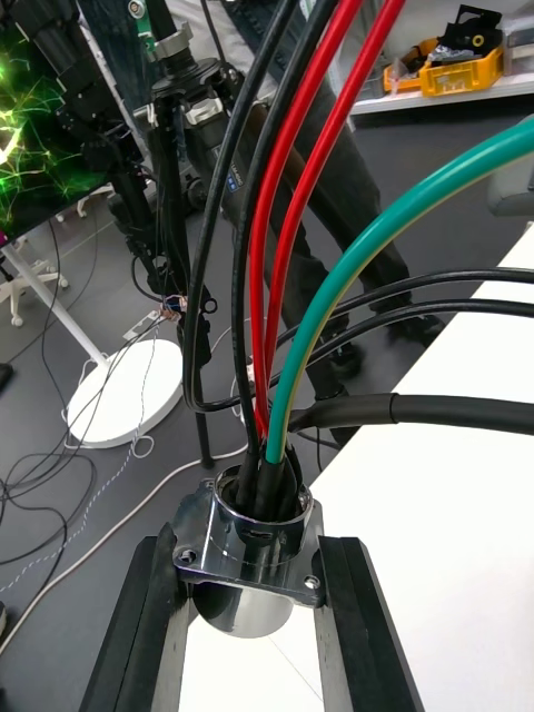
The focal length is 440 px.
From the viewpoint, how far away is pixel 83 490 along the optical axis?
61.24 inches

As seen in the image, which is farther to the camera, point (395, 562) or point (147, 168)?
point (147, 168)

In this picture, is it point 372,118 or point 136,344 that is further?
point 372,118

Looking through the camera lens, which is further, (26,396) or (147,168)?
(26,396)

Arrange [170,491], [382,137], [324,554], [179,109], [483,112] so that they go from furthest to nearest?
[382,137]
[483,112]
[170,491]
[179,109]
[324,554]

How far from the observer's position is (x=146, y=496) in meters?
1.433

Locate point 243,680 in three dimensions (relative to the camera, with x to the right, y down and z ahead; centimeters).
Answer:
(-1.4, 21.9, 29.0)

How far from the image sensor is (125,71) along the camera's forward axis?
58.5cm

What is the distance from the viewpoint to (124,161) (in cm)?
55.2

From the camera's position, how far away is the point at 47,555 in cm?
141.0

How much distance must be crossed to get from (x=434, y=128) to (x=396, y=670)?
2.930 m

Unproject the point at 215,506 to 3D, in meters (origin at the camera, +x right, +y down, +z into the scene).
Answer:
(-0.012, 0.039, 0.113)

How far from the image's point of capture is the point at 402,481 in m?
0.349

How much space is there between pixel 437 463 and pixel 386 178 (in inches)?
87.51

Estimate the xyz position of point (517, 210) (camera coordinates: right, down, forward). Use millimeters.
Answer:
(565, -319, 960)

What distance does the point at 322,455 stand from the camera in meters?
1.308

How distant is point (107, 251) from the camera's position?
10.270 ft

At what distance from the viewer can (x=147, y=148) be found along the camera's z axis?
0.592 m

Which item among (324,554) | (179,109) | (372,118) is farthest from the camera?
(372,118)

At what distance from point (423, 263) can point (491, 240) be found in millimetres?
250

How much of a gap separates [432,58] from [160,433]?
2.380 m

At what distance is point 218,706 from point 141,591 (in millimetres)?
267

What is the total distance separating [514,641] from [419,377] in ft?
0.722
